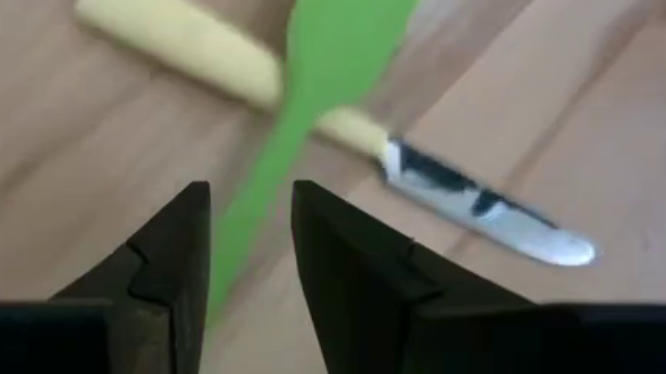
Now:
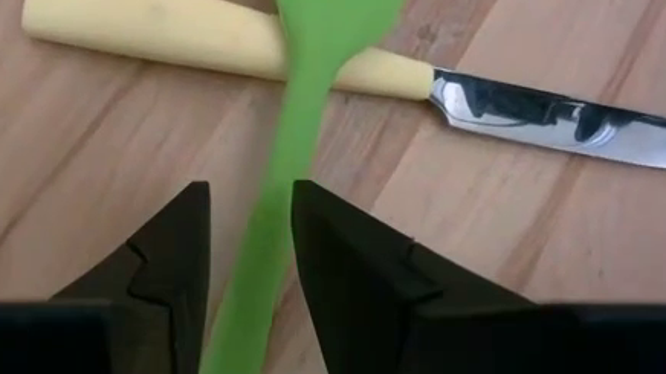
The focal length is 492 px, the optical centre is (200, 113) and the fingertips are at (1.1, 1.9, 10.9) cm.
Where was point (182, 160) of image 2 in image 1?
[171, 160]
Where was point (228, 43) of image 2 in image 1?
[241, 70]
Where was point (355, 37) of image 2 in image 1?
[340, 91]
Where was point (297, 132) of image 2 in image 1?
[276, 159]
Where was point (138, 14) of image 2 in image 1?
[176, 26]
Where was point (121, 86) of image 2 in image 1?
[135, 83]
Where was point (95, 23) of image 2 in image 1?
[140, 24]
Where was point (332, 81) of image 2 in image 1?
[313, 124]
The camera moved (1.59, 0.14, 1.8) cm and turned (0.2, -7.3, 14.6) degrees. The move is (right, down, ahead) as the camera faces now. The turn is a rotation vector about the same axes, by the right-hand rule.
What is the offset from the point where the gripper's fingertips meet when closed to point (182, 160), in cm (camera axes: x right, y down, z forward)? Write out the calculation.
Match in image 1: (171, 160)
Lens distortion: small
Without the rotation = (171, 160) rotated by (-0.2, 7.3, -14.6) degrees = (246, 160)
Disparity in x = 246 - 182 = 64 px
Pixels from centre = 246 - 200 = 46 px
Depth = (focal length * move right - pixels from centre * move ahead) / disparity = (492 * 1.59 - 46 * 1.8) / 64 = (782.28 - 82.8) / 64 = 699.48 / 64 = 10.9 cm
Right of the camera = (x - centre x) * depth / focal length = (182 - 200) * 10.9 / 492 = -0.4 cm
Down from the camera = (y - centre y) * depth / focal length = (160 - 113) * 10.9 / 492 = 1.0 cm
Offset = (right, down, depth) - fingertips = (-0.4, 1.0, 10.9) - (1.1, 1.9, 10.9) = (-1.5, -0.9, 0.0) cm
Between the fingers? yes
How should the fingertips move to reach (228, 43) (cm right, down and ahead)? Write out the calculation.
Match in image 1: (241, 70)
Lens distortion: small
Without the rotation = (241, 70) rotated by (-0.2, 7.3, -14.6) degrees = (292, 54)
Disparity in x = 292 - 228 = 64 px
Pixels from centre = 292 - 200 = 92 px
Depth = (focal length * move right - pixels from centre * move ahead) / disparity = (492 * 1.59 - 92 * 1.8) / 64 = (782.28 - 165.6) / 64 = 616.68 / 64 = 9.6 cm
Right of the camera = (x - centre x) * depth / focal length = (228 - 200) * 9.6 / 492 = 0.5 cm
Down from the camera = (y - centre y) * depth / focal length = (43 - 113) * 9.6 / 492 = -1.4 cm
Offset = (right, down, depth) - fingertips = (0.5, -1.4, 9.6) - (1.1, 1.9, 10.9) = (-0.6, -3.3, -1.3) cm
Between the fingers? no
